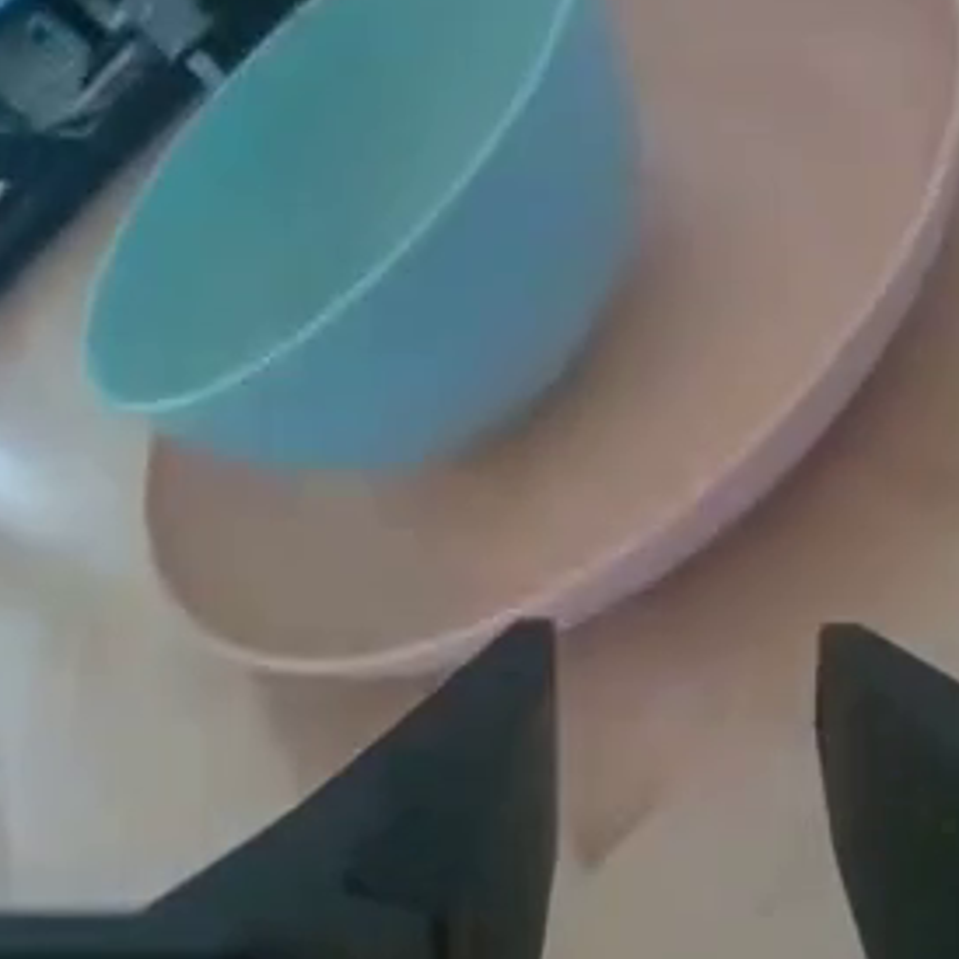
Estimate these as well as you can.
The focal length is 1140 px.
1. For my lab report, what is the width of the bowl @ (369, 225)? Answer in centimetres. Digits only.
12.2
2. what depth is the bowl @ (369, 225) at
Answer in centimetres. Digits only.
32.3
